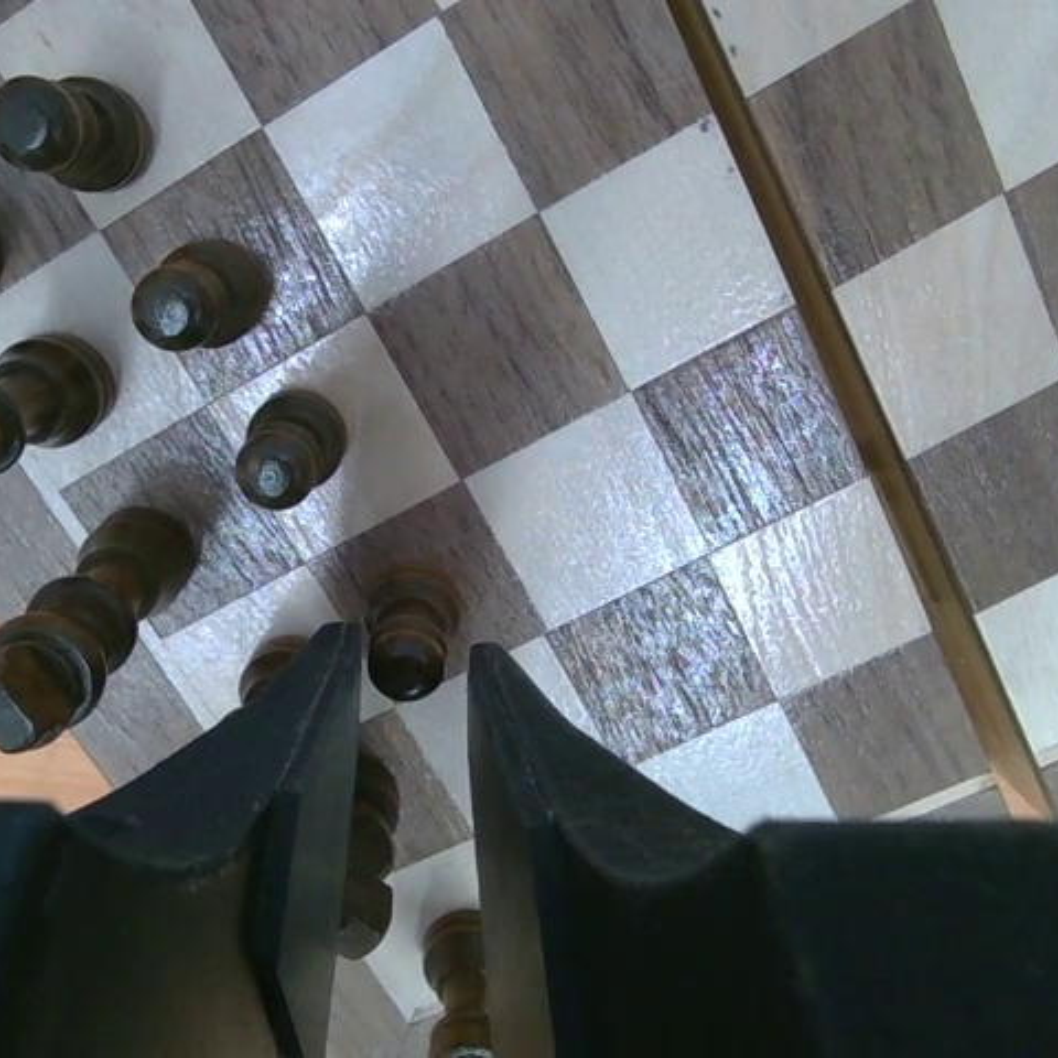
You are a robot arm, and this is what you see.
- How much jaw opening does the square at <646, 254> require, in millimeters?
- Close to 27 millimeters.
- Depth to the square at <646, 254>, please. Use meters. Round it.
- About 0.14 meters from the camera.
